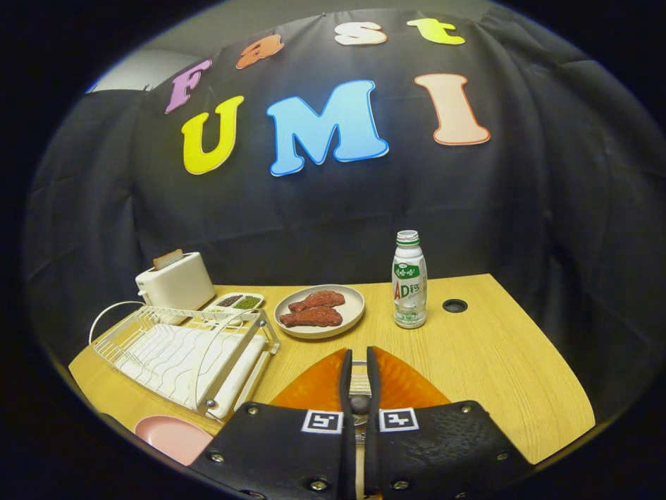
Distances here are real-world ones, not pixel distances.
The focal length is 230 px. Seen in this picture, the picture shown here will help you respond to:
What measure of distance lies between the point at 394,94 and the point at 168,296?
847mm

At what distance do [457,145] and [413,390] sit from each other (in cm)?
62.2

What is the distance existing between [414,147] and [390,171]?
3.91 inches

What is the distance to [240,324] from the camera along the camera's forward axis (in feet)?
1.535

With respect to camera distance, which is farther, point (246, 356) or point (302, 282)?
point (302, 282)

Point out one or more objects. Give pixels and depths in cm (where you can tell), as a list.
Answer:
- white toaster (175, 280): 50.4 cm
- pink plate (171, 438)
- thin silvery spoon (361, 381)
- small drink bottle (410, 280): 35.2 cm
- white wire dish rack (187, 350)

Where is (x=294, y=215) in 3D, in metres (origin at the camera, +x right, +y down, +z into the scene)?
(-0.109, -0.112, 0.642)

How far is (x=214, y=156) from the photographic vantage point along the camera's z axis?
0.644 m

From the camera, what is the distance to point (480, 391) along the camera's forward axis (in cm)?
19.4

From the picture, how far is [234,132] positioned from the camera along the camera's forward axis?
61.0cm

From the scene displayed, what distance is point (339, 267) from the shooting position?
0.654 metres

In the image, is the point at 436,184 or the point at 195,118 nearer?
the point at 436,184

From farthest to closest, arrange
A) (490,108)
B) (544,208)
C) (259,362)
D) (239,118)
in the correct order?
1. (239,118)
2. (544,208)
3. (490,108)
4. (259,362)

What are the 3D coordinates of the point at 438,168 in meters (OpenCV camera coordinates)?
(0.262, -0.242, 0.512)

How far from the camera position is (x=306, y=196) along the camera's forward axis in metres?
0.619

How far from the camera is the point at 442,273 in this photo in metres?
0.585

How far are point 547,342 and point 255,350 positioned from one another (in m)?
0.499

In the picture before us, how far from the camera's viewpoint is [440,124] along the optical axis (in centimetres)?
47.3
